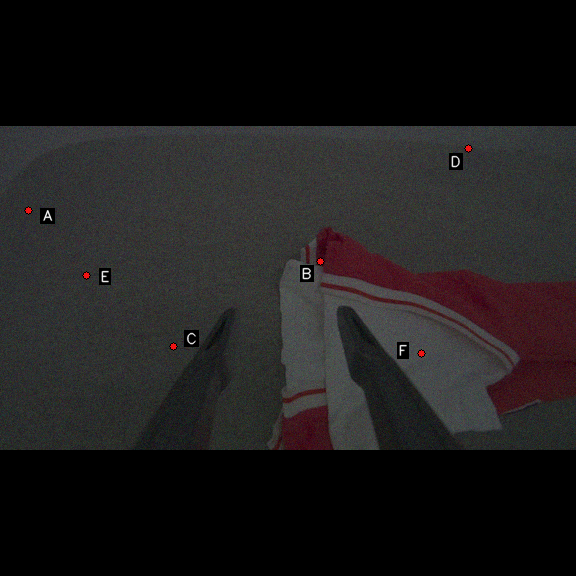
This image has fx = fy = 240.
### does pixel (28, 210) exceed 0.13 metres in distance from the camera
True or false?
true

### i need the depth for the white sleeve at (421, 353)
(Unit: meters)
about 0.183 metres

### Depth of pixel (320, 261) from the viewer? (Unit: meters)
about 0.207 metres

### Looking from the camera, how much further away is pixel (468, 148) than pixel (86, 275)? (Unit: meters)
about 0.159 metres

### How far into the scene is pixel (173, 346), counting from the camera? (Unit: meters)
about 0.198 metres

